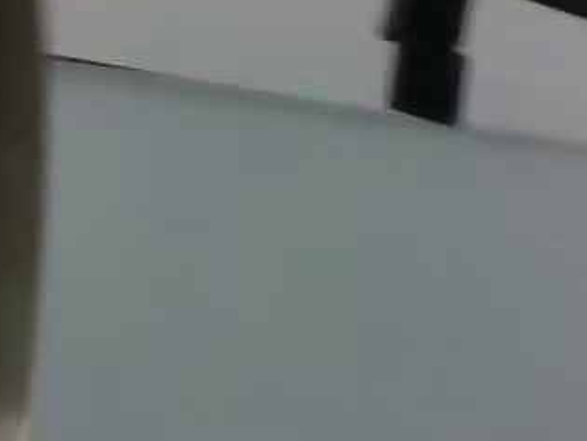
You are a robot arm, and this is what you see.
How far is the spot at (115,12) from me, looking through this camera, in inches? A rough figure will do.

31 in

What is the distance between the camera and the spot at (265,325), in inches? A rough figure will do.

25 in

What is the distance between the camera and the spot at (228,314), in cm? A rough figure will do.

64 cm

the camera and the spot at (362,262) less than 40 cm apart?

no

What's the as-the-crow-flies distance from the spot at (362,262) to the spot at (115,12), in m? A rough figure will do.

0.25 m

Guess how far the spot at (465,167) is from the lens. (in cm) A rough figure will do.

80 cm

